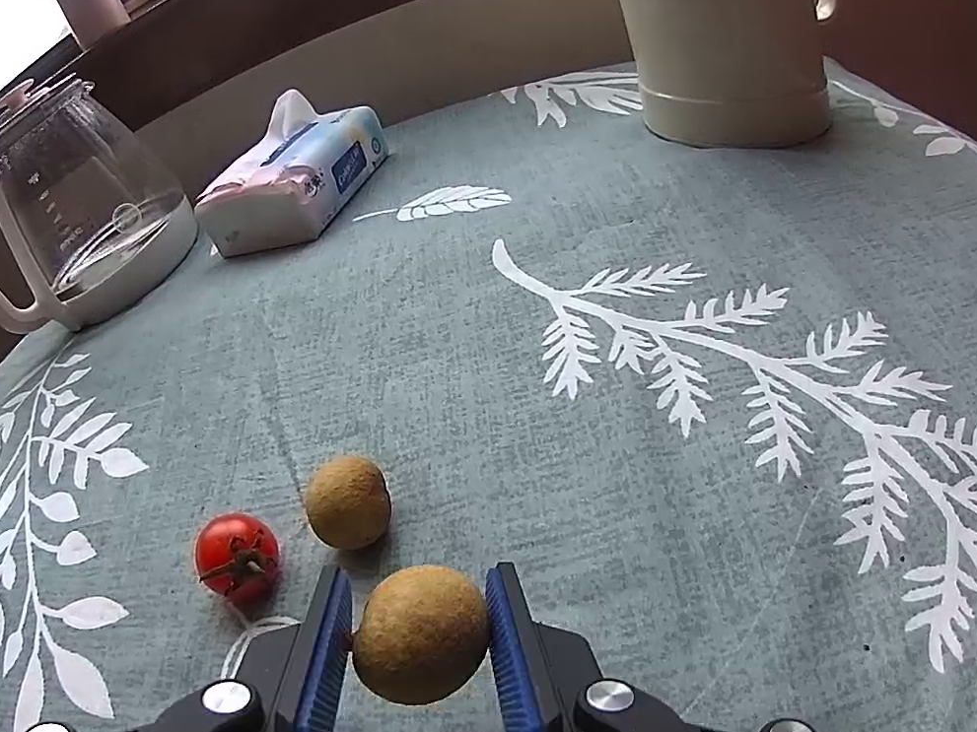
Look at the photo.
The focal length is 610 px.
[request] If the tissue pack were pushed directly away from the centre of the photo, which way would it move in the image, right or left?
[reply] Left
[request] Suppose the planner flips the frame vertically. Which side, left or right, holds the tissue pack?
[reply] Left
